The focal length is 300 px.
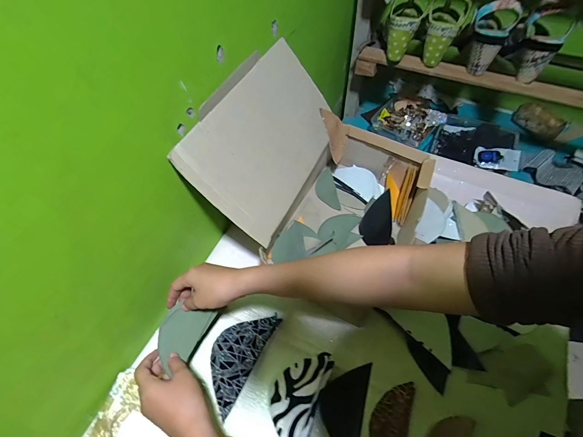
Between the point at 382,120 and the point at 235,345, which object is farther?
the point at 382,120

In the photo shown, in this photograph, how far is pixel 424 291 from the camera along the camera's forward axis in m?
0.312

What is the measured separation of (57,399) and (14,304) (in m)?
0.182

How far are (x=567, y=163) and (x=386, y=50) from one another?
566mm

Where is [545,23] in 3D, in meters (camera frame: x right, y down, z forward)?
(0.526, -0.404, 0.633)

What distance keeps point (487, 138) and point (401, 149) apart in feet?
1.180

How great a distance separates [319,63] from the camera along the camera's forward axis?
95.8cm

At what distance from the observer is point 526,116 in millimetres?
858

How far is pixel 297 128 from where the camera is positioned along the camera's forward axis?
1.794ft

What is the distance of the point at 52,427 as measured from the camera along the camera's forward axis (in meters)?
0.390

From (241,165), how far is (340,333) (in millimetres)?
316

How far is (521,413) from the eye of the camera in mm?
440

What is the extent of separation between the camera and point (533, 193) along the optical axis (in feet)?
2.036

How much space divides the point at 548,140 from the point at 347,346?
0.857m

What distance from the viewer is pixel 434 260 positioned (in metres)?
0.304

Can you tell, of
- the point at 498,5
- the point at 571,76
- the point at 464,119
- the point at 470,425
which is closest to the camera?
the point at 470,425

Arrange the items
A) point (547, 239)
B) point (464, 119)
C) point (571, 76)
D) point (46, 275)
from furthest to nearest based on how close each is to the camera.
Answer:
point (464, 119)
point (571, 76)
point (46, 275)
point (547, 239)

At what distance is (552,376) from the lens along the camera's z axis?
1.489ft

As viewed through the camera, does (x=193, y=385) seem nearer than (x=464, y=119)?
Yes

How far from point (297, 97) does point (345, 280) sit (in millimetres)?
344

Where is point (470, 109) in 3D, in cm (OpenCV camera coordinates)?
(56.4, -34.6, 96.4)

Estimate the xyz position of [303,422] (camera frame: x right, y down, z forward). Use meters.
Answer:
(0.015, 0.251, 0.375)

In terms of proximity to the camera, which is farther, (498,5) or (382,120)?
(382,120)
